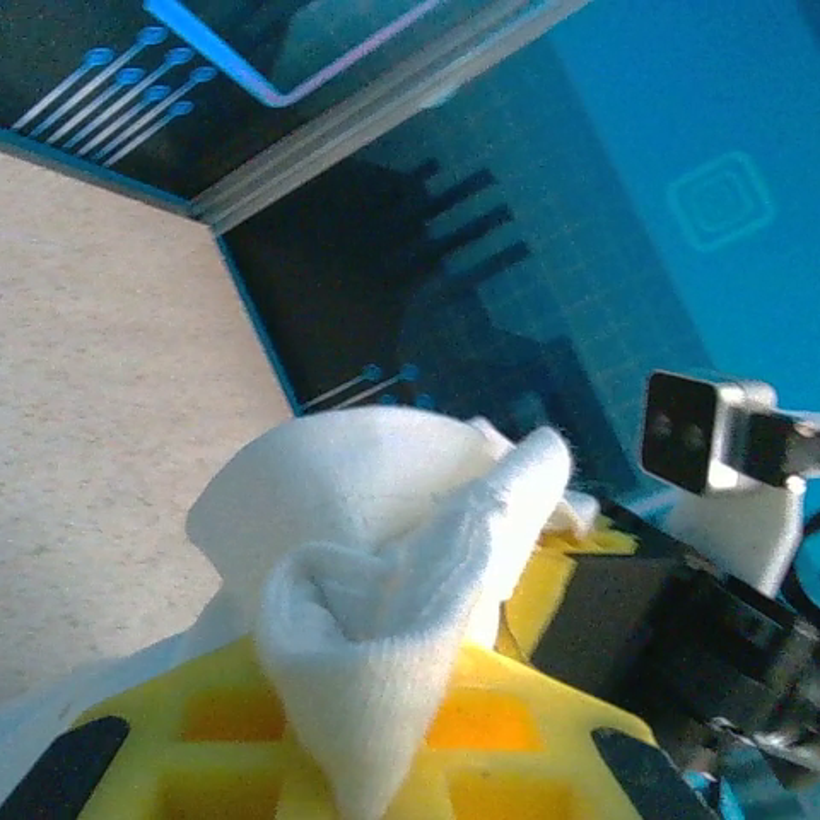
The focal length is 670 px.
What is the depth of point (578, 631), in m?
0.212
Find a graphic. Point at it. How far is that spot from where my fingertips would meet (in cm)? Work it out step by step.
Where the fingertips would meet: pixel (357, 653), depth: about 9.3 cm
Graphic: pixel (721, 204), depth: about 62.7 cm
Forward = object depth - fingertip depth = 62.7 - 9.3 = 53.4 cm
Right of the fingertips: about 35.4 cm
Down from the fingertips: about -22.9 cm
Total distance = sqrt(forward^2 + right^2 + down^2) = sqrt(53.4^2 + 35.4^2 + (-22.9)^2) = 68.0 cm
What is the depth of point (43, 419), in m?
0.402
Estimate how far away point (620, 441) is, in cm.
67.6
